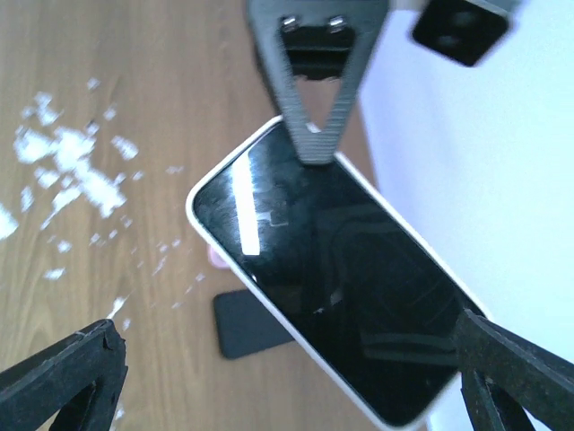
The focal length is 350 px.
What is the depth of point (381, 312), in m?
0.165
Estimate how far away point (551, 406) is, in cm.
6.1
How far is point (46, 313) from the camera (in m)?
0.288
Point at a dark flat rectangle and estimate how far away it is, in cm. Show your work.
Position in the image: (252, 325)
Edges: (238, 290), (258, 351)
Apparent size = √((258 − 238)² + (351 − 290)²) = 64 px
True size ≈ 7.1 cm
Depth = focal length × true size ÷ apparent size = 350 × 7.1 ÷ 64 = 38.8 cm
